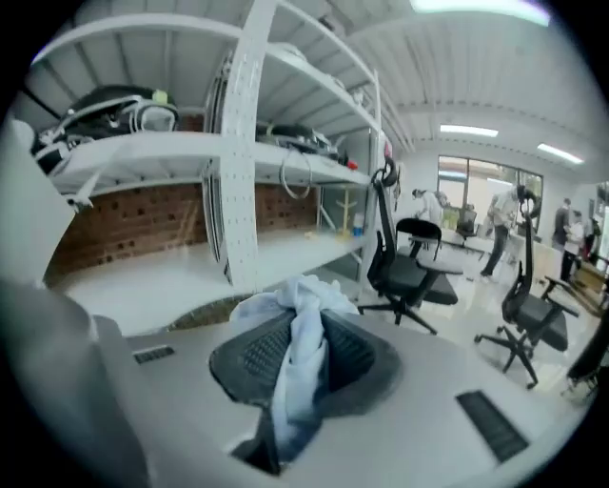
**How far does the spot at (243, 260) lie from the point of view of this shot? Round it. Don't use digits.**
forty-two centimetres

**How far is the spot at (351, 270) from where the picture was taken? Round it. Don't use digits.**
one hundred thirty-three centimetres

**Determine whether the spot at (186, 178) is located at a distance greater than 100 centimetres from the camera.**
nope

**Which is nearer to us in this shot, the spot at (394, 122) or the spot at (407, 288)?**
the spot at (407, 288)

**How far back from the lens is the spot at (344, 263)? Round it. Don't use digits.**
one hundred thirty-seven centimetres

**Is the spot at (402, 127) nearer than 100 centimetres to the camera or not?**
nope

